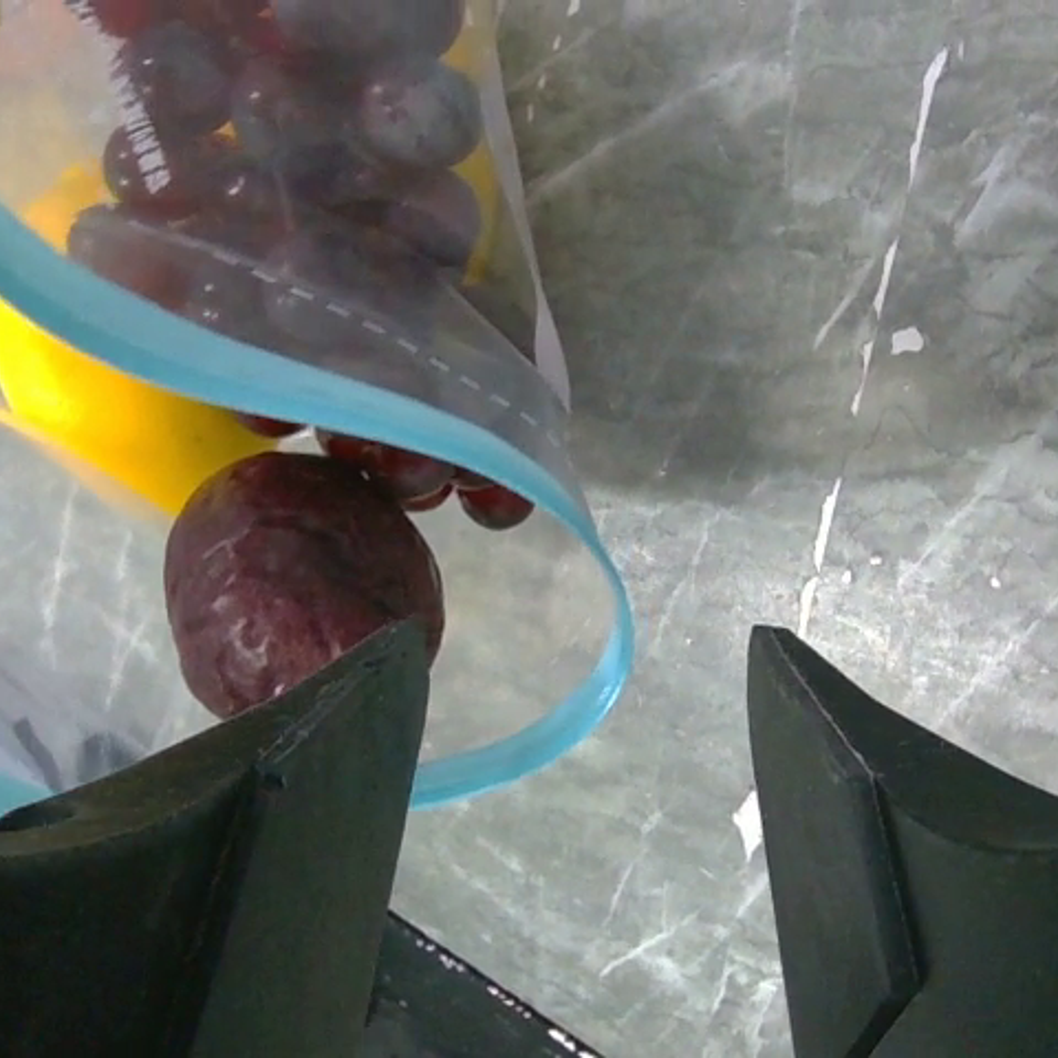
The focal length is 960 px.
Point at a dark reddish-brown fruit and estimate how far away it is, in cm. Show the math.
Pixel: (300, 556)
Opposite edges: (167, 608), (417, 535)
Apparent size = √((417 − 167)² + (608 − 535)²) = 260 px
Physical size ≈ 4.9 cm
Distance from the camera = focal length × physical size ÷ apparent size = 960 × 4.9 ÷ 260 = 18.1 cm
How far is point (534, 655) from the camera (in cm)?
30.7
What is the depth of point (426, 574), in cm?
19.7
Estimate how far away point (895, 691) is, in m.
0.244
